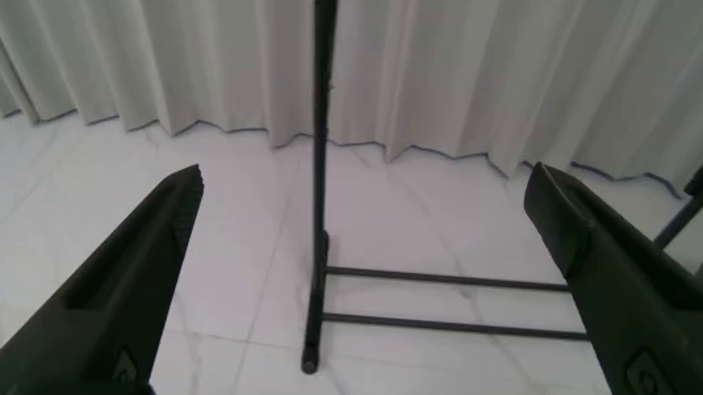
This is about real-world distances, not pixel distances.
The segment joining point (x=409, y=188) and point (x=386, y=286) has a length of 0.40 m.
Point (x=354, y=323) and point (x=120, y=37) are 1.14 m apart.
The actual distance between point (x=241, y=360) and point (x=50, y=112) is close to 1.22 m.
